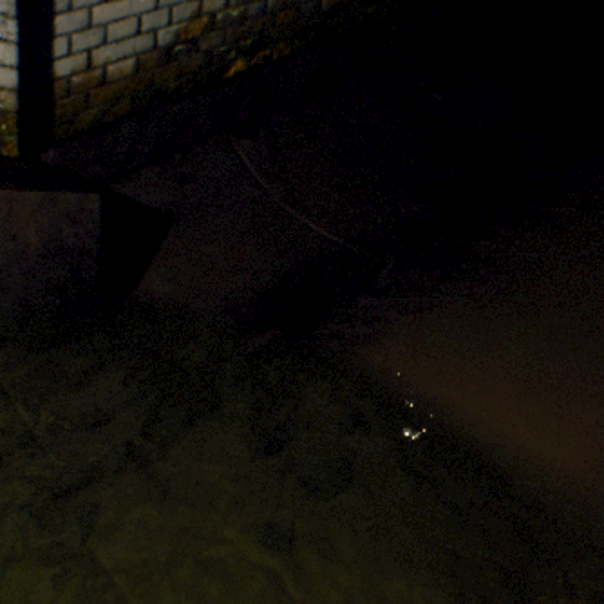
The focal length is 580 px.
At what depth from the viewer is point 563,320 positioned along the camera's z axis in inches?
81.9

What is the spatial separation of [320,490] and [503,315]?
102cm

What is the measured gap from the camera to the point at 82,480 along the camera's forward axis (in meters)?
1.99

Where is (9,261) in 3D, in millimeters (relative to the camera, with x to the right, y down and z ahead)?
(-945, -132, 2172)

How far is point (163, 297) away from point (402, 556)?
1.53 metres

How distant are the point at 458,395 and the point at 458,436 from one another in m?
0.18

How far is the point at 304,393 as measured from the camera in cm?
214

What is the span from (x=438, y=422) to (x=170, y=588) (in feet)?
2.98

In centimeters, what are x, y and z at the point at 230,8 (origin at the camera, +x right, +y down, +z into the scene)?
(-35, -160, 332)

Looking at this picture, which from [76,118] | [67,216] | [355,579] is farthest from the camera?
[76,118]

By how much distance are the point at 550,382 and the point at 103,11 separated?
264 centimetres

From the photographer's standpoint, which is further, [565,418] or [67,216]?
[67,216]

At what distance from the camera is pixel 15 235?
2.15m

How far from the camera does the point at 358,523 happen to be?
1.64 meters

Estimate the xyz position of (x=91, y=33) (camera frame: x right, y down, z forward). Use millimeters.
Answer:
(-943, -1254, 2978)

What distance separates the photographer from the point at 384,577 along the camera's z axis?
149 cm

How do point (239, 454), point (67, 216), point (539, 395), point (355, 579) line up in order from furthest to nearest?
1. point (67, 216)
2. point (239, 454)
3. point (539, 395)
4. point (355, 579)

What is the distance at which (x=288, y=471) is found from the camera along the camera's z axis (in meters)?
1.87

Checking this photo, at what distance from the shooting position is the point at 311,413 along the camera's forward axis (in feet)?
6.71

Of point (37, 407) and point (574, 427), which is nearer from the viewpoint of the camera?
point (574, 427)

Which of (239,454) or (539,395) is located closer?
(539,395)

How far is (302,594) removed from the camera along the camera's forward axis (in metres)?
1.53
